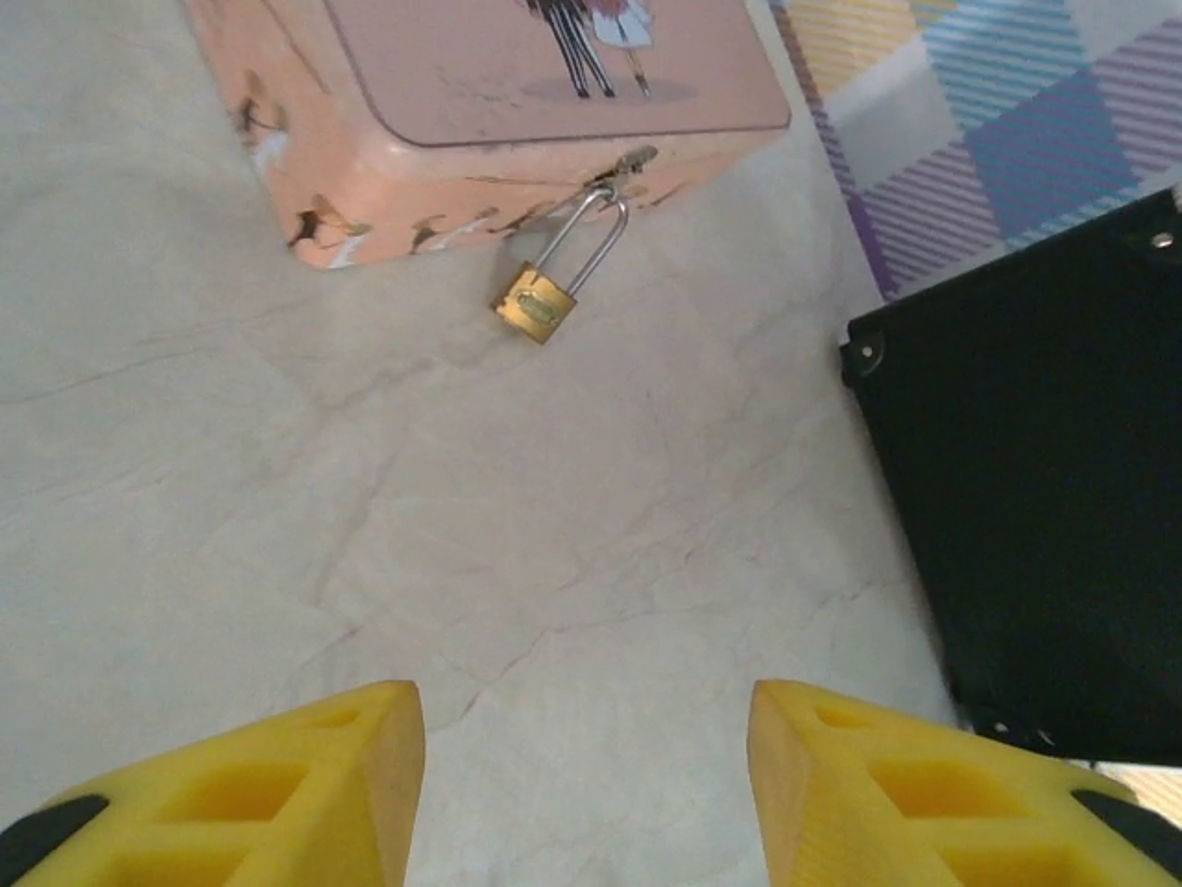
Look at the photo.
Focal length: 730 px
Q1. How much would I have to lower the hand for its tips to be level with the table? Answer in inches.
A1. 7.0in.

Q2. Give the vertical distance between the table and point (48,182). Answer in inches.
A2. 0.0in.

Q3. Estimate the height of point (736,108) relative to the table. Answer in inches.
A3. 3.4in.

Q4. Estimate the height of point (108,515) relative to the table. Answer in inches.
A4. 0.0in.

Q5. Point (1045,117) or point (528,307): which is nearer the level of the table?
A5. Point (528,307).

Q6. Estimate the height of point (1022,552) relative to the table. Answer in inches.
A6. 3.1in.

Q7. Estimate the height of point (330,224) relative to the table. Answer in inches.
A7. 1.2in.

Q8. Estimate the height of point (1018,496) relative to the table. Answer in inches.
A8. 3.4in.

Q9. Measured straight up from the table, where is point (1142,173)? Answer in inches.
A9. 6.5in.

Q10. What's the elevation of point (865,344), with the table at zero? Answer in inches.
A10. 1.2in.

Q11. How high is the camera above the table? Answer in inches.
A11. 10.1in.

